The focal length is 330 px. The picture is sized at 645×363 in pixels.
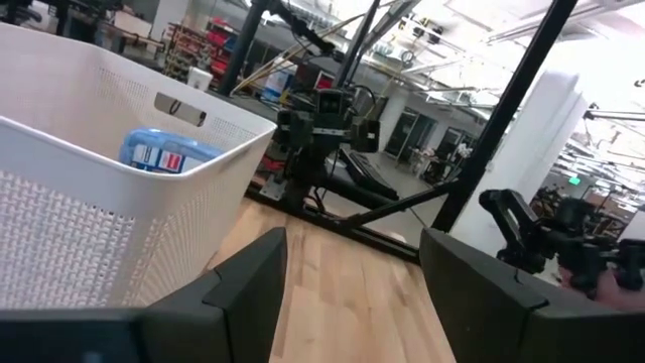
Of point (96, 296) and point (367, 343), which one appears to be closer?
point (96, 296)

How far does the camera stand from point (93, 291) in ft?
0.58

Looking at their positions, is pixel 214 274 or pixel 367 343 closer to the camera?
pixel 214 274

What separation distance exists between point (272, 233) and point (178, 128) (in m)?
0.45

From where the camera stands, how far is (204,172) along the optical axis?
213mm

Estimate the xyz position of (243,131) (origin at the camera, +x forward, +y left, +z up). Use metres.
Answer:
(0.476, 0.120, 0.079)

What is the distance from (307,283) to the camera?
553 millimetres

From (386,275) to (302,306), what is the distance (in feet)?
0.89

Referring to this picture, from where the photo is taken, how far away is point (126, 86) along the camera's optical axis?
18.52 inches

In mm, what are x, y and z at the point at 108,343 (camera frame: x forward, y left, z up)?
(35, 23, -17)

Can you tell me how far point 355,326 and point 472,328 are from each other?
1.501 feet

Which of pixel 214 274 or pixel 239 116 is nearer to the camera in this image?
pixel 214 274

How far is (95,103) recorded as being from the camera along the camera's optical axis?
47.2 cm

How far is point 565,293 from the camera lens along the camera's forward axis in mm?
65

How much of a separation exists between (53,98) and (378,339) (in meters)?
0.55

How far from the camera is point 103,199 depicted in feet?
0.51

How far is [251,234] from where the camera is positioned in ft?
2.05
